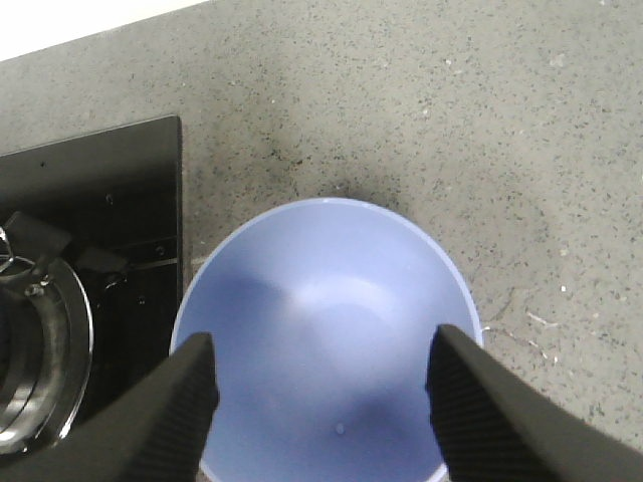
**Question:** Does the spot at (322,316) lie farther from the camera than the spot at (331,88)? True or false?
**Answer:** False.

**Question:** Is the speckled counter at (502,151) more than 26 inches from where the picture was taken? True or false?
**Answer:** False.

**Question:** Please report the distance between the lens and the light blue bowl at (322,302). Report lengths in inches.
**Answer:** 11.9

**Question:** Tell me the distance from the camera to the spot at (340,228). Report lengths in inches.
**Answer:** 10.5

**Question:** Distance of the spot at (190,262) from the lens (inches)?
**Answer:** 13.5

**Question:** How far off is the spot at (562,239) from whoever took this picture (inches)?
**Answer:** 11.4

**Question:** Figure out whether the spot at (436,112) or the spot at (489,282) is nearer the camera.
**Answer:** spot at (489,282)

